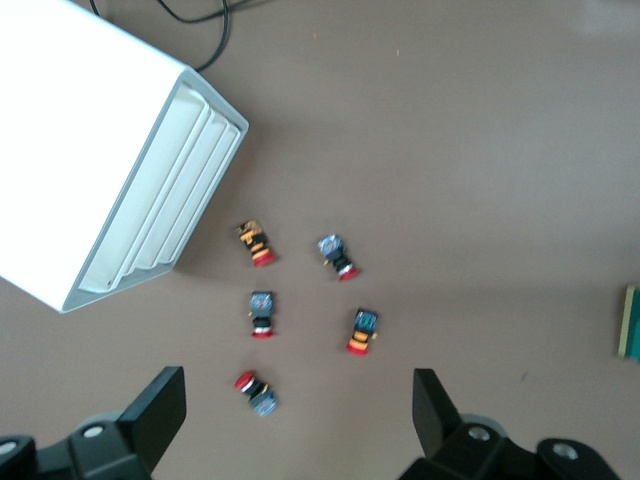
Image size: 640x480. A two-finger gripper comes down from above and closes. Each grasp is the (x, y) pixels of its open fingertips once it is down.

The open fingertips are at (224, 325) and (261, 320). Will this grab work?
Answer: No

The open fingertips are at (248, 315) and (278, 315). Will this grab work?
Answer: Yes

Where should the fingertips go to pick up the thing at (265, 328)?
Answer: [[248, 313], [278, 313]]

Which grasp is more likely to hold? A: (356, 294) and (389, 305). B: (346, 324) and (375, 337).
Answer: B

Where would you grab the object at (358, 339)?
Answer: [[347, 326], [376, 334]]

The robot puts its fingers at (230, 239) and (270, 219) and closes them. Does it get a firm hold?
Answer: Yes

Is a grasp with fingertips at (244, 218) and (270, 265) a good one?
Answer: Yes

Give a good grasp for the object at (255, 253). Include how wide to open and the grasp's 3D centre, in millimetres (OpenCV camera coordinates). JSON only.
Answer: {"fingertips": [[243, 249], [270, 234]], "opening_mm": 53, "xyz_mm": [-112, -4, 661]}

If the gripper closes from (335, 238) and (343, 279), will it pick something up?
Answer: No

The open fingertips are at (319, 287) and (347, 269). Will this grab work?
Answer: No

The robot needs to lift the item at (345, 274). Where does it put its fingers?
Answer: [[325, 265], [351, 248]]

